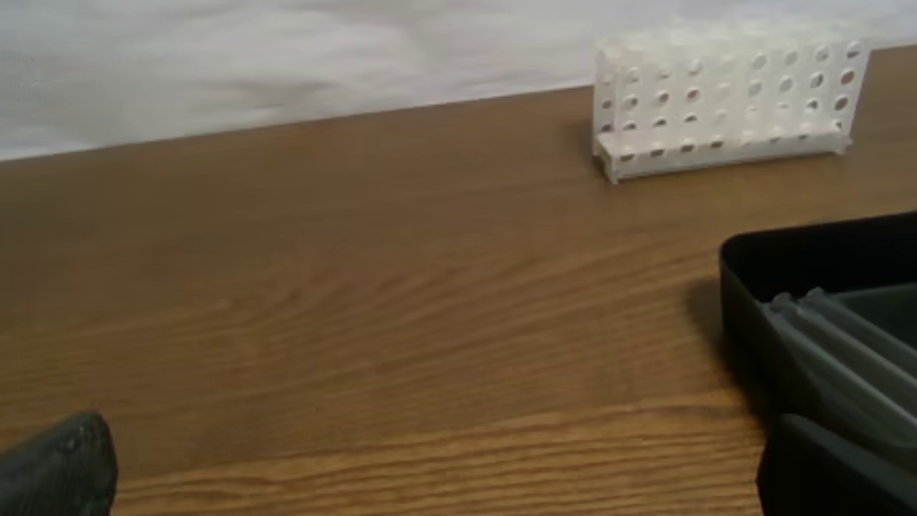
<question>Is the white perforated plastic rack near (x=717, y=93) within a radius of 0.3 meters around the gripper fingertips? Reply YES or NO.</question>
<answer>NO</answer>
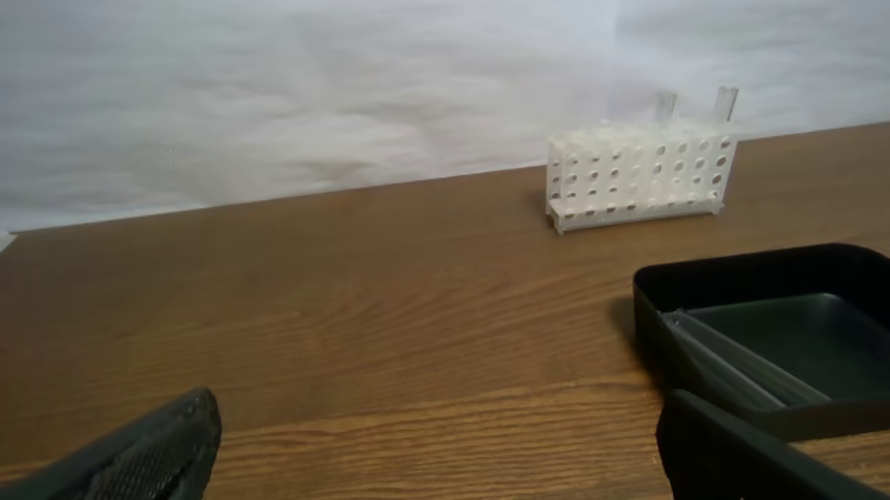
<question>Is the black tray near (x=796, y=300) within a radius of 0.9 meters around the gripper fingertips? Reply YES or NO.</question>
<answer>YES</answer>
